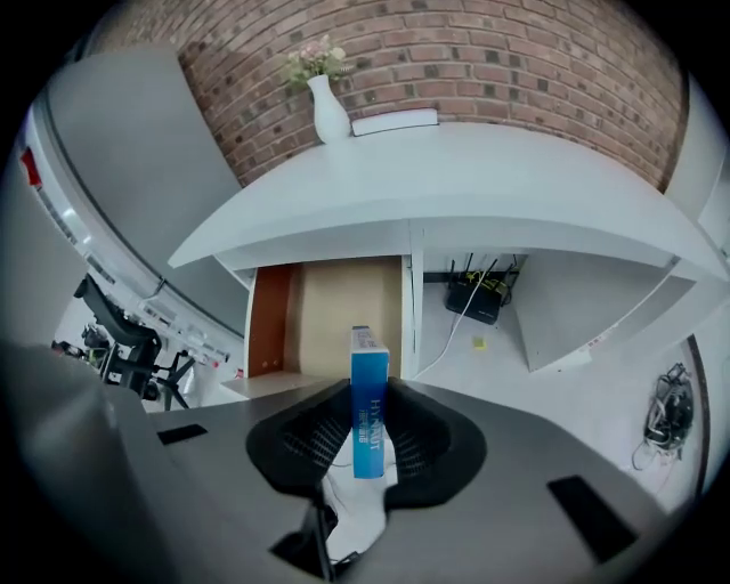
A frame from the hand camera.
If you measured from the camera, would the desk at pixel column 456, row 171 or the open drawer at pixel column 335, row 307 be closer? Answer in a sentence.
Of the desk at pixel column 456, row 171 and the open drawer at pixel column 335, row 307, the one in front from the camera's view is the desk.
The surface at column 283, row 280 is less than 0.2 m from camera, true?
nope
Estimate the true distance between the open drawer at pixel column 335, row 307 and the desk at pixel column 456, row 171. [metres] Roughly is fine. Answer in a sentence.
The 3D distance between the open drawer at pixel column 335, row 307 and the desk at pixel column 456, row 171 comes to 0.32 m.
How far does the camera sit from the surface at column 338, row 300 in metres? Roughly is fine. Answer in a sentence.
In camera coordinates, the surface at column 338, row 300 has a depth of 0.37 m.
